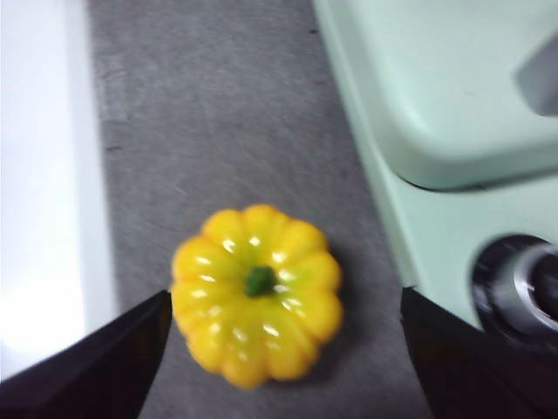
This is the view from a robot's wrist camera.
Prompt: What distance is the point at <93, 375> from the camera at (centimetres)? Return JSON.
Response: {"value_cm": 8.2}

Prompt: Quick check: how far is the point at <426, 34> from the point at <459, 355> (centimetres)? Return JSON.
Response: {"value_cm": 13.4}

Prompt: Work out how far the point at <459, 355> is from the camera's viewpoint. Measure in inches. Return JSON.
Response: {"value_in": 3.4}

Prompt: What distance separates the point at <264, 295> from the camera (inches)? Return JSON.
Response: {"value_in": 6.8}

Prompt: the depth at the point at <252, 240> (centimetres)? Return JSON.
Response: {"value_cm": 18.2}

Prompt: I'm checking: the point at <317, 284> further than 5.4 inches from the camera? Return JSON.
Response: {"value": true}

